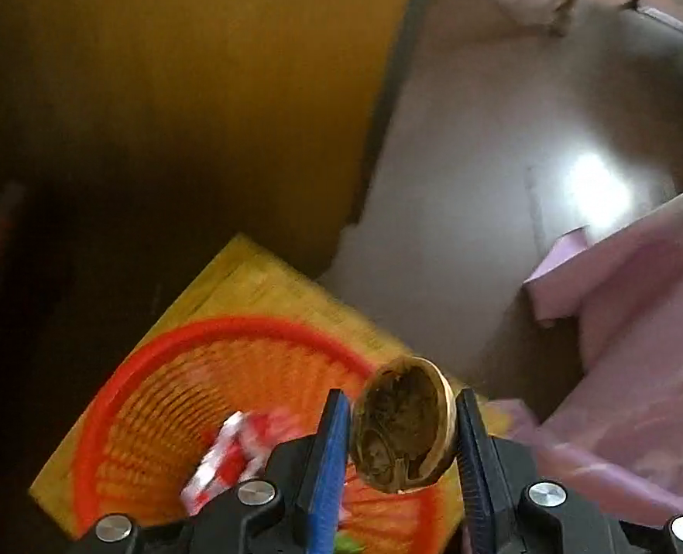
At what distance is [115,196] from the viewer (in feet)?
1.865

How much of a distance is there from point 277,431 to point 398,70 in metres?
0.320

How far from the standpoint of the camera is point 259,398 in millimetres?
357

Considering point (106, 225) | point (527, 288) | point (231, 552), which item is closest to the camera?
point (231, 552)

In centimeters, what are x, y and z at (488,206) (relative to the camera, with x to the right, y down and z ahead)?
(25.4, -12.5, 79.8)

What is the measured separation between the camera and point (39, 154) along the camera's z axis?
0.491 m

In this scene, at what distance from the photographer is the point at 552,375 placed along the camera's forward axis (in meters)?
0.660

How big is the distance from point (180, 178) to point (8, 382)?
1.286 feet

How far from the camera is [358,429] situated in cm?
11.9

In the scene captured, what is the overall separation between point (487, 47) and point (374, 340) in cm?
89.8

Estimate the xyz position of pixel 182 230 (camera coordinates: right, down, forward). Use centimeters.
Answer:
(-22.2, -6.4, 63.6)

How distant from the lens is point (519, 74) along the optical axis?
1.003 m

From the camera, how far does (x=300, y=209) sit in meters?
0.579

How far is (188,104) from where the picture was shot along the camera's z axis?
0.432m

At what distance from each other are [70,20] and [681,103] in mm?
1507

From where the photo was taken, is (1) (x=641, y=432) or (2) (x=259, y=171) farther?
(2) (x=259, y=171)

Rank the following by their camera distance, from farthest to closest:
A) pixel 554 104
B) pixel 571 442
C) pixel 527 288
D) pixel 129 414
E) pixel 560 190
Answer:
1. pixel 554 104
2. pixel 560 190
3. pixel 527 288
4. pixel 571 442
5. pixel 129 414

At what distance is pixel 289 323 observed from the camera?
28.9 centimetres

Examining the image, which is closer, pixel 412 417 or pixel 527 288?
pixel 412 417

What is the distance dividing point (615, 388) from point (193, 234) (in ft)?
1.885

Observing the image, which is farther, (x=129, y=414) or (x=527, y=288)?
(x=527, y=288)

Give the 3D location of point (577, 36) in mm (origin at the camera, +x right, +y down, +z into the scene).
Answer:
(670, -719, 1151)

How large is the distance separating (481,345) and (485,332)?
0.023 metres
